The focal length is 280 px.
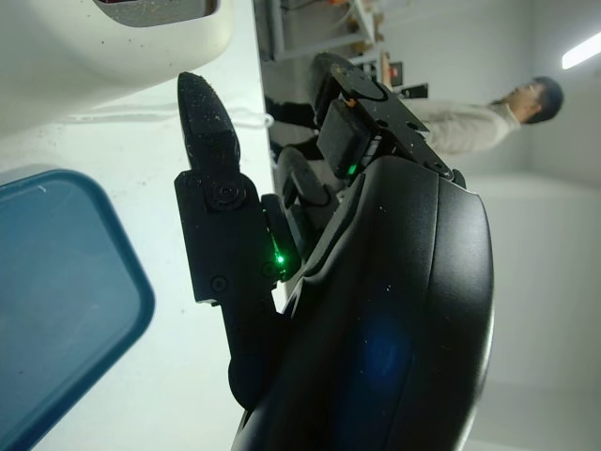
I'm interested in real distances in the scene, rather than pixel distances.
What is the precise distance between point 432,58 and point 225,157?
3983 millimetres

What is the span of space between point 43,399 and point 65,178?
0.17m

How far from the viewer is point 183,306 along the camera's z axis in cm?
34.4

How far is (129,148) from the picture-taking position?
0.908 ft

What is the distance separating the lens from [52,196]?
0.21 m

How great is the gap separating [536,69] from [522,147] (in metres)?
0.86

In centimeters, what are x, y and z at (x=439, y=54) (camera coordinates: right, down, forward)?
(168.7, -189.5, 318.4)

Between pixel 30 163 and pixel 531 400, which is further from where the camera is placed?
pixel 531 400

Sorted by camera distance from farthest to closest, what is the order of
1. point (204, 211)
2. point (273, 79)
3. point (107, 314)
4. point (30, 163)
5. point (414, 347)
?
point (273, 79) > point (107, 314) > point (30, 163) > point (204, 211) > point (414, 347)

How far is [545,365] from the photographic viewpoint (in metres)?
3.17

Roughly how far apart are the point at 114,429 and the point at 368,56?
3.02 m

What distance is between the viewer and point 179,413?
0.34 metres

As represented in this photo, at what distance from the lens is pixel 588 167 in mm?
2840

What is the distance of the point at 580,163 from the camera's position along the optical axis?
2.89 meters

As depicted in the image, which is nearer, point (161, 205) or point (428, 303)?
point (428, 303)

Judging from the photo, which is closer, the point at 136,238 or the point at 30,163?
the point at 30,163

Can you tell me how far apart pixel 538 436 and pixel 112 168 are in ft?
14.34

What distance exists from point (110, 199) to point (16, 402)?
0.17m

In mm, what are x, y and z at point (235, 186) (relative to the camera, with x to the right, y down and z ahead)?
(-16, -10, 80)

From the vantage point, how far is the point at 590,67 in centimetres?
263.7

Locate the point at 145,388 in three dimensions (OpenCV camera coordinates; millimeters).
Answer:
(-151, 174, 291)

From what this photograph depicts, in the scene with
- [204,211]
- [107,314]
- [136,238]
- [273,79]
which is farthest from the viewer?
[273,79]

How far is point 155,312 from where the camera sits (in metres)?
0.31
